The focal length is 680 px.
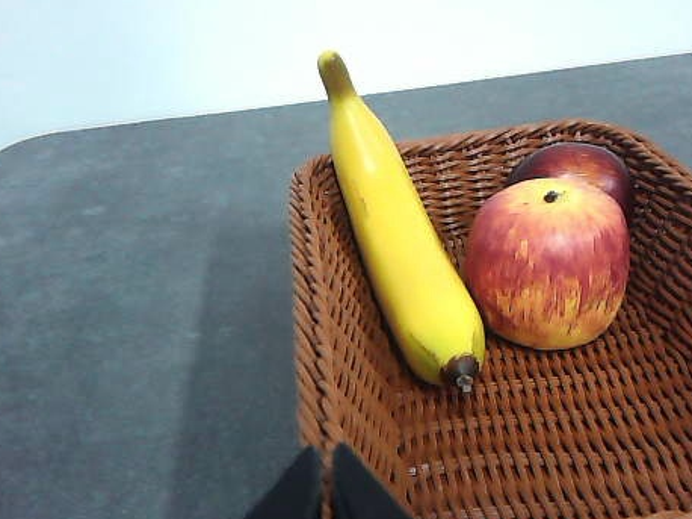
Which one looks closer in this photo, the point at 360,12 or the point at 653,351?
the point at 653,351

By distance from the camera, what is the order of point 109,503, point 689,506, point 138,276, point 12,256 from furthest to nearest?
point 12,256
point 138,276
point 109,503
point 689,506

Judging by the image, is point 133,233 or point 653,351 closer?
point 653,351

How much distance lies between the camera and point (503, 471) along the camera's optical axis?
0.839 feet

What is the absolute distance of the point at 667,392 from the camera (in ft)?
0.931

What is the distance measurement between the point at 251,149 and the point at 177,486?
1.304ft

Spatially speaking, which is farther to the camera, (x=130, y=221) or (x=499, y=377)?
(x=130, y=221)

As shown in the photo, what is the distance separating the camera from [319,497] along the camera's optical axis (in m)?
0.100

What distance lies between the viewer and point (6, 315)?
0.400 m

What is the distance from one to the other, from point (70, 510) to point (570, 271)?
223mm

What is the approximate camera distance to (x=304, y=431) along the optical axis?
0.208 m

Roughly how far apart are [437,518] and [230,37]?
0.551 meters

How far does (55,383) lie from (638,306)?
0.289 meters

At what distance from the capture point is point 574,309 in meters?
0.288

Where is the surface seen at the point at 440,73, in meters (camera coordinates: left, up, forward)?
(-0.095, 0.187, 0.708)

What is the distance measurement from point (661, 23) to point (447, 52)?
212mm

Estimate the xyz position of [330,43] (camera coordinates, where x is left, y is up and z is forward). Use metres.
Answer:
(0.016, 0.211, 0.685)

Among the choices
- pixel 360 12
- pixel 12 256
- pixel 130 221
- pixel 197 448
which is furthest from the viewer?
pixel 360 12

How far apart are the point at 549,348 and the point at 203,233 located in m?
0.256

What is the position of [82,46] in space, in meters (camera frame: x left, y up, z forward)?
(0.254, 0.205, 0.670)

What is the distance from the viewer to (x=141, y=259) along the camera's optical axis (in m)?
0.446

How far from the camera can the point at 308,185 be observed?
1.184 ft

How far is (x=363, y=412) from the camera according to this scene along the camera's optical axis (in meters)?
0.244
